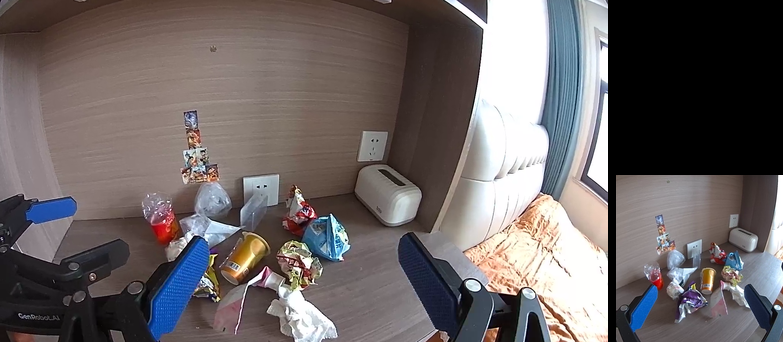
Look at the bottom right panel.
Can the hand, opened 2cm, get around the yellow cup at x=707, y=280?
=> No.
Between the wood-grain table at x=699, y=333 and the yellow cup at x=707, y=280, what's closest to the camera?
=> The wood-grain table.
